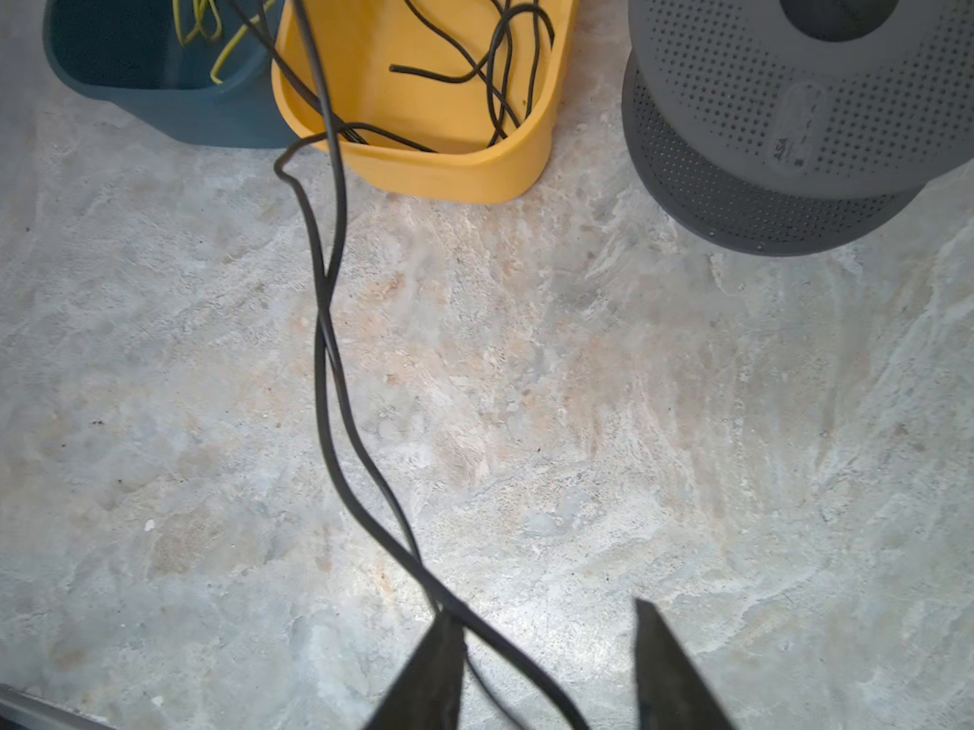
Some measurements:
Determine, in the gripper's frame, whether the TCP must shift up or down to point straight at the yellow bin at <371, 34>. Up
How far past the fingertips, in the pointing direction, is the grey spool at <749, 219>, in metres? 0.213 metres
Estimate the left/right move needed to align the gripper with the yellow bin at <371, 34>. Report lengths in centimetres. Left by 11.8 centimetres
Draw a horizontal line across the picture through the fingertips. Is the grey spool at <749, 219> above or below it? Above
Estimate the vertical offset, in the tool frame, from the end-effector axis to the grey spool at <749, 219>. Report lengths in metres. Up by 0.063 metres
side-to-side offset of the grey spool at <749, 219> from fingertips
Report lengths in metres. Right by 0.130 metres
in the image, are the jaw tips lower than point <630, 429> Yes
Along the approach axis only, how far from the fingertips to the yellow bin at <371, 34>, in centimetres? 30.2 centimetres
